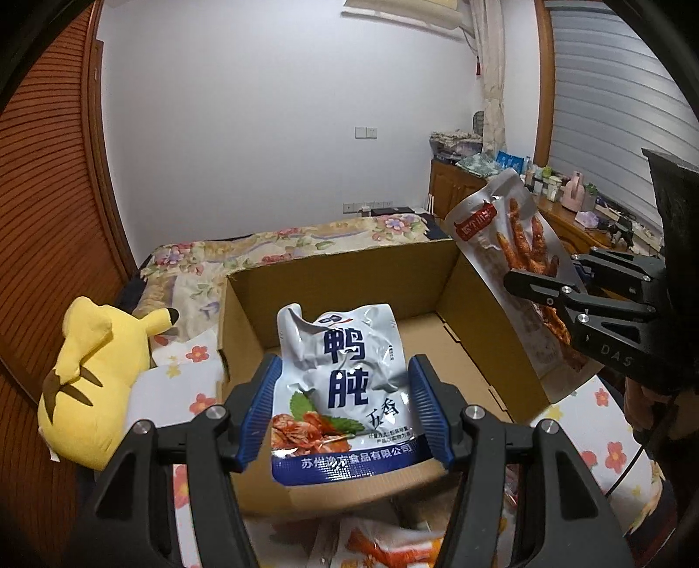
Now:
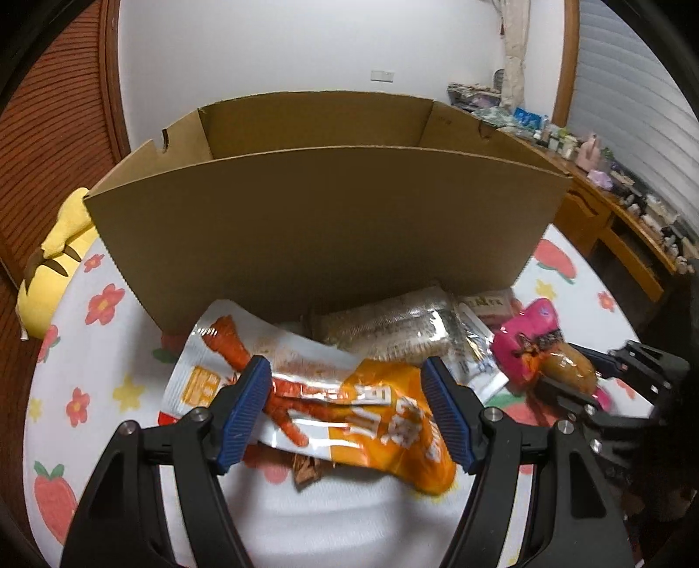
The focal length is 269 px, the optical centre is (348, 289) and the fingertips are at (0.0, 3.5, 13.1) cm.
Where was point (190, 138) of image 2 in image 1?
[233, 323]
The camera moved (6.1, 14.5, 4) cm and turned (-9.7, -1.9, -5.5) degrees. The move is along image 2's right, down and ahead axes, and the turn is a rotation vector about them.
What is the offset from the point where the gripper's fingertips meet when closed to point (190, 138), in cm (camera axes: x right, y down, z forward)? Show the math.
In image 1: (233, 323)
Lens distortion: too large to triangulate
Depth: about 20.8 cm
Right of the camera: about -16.2 cm
Down from the camera: about -15.4 cm
From the fingertips = (right, down, depth) - fingertips = (-16.2, -15.4, 20.8) - (0.0, 3.5, 13.1) = (-16.2, -18.9, 7.7) cm
Is that point where the fingertips would close? no
